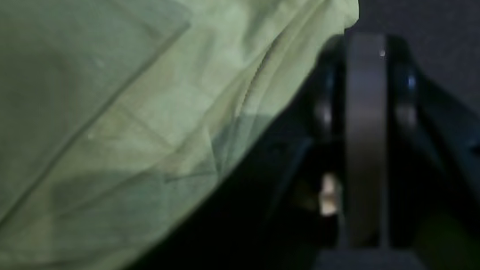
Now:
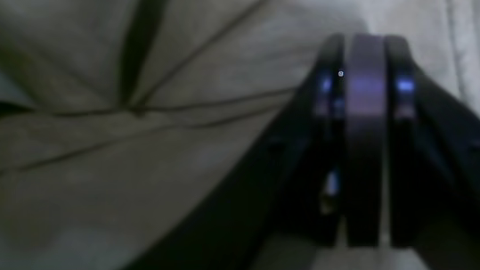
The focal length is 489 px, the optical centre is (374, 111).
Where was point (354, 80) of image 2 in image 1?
on the gripper
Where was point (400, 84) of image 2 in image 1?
on the gripper
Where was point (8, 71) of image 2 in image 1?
out of view
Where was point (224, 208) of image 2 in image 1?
on the gripper
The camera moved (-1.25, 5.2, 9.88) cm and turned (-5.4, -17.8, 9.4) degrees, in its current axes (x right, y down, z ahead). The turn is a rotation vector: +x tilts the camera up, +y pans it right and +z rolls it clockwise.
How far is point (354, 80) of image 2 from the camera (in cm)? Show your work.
Same point in image 1: it moves with the camera, so can't triangulate
Estimated depth ~ 9.0 cm
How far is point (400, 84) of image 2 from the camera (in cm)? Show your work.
Same point in image 1: it moves with the camera, so can't triangulate
Estimated depth ~ 9.1 cm
